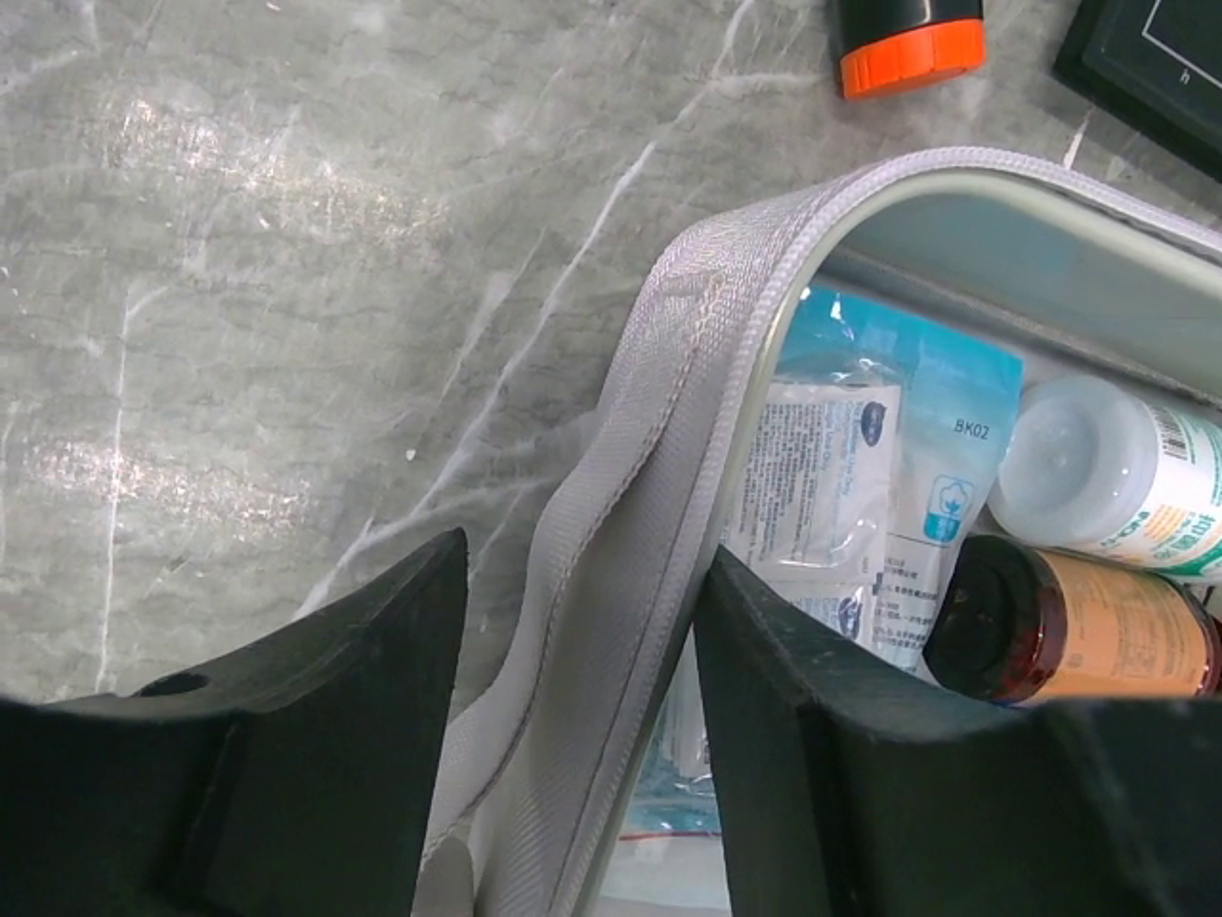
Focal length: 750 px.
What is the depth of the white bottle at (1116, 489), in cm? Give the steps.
True size ≈ 4.1 cm
Endpoints: (1101, 554), (1138, 398)
Size in pixels = √((1138 - 1101)² + (554 - 398)²) = 160 px
Depth = focal length · true size / size in pixels = 750 · 4.1 / 160 = 19.2 cm
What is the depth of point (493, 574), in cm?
20.1
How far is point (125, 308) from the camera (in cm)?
16.9
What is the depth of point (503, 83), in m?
0.178
